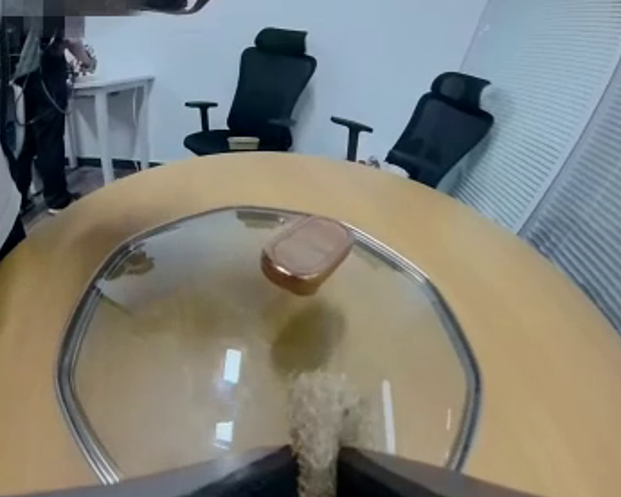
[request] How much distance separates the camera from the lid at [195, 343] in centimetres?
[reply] 16.4 cm.
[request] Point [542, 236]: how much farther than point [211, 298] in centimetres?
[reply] 54.7 cm.
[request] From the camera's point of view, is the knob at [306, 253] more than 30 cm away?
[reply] No.
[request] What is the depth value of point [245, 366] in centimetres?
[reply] 15.9 cm.
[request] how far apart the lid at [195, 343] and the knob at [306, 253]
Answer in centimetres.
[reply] 9.5 cm.
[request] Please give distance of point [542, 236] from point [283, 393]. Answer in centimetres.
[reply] 99.5 cm.
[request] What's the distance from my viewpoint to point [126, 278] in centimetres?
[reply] 19.4 cm.
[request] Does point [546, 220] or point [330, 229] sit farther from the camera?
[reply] Point [546, 220].
